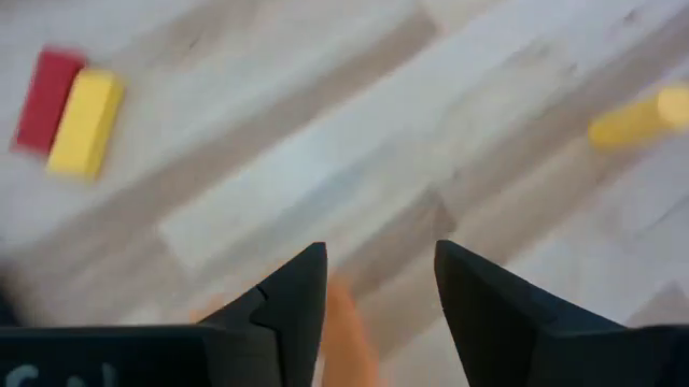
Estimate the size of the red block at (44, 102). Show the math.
Real span ≈ 7.5 cm
Edge pixels: (26, 148), (65, 50)
Apparent span = √((65 - 26)² + (148 - 50)²) = 105 px
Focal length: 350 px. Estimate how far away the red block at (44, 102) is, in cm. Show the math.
Depth = focal length · real span / apparent span = 350 · 7.5 / 105 = 25.0 cm
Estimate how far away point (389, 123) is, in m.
0.274
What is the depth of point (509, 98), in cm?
28.3
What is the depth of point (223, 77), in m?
0.269
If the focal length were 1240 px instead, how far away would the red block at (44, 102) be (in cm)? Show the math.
Depth = focal length · real span / apparent span = 1240 · 7.5 / 105 = 88.6 cm
